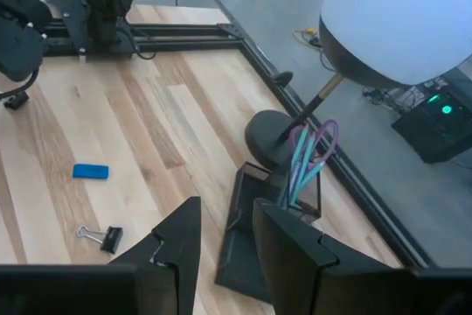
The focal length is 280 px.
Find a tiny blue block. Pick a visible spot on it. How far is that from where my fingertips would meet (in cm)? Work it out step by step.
Where the fingertips would meet: at (228, 208), depth ≈ 10.9 cm
Tiny blue block: at (86, 171), depth ≈ 42.0 cm
Ahead = object depth - fingertip depth = 42.0 - 10.9 = 31.1 cm
Right of the fingertips ≈ -18.0 cm
Down from the fingertips ≈ -0.3 cm
Straight-line distance = √(ahead² + right² + down²) = √(31.1² + (-18.0)² + (-0.3)²) = 35.9 cm
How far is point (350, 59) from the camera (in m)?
0.367
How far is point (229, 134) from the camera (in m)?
0.574
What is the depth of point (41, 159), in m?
0.411
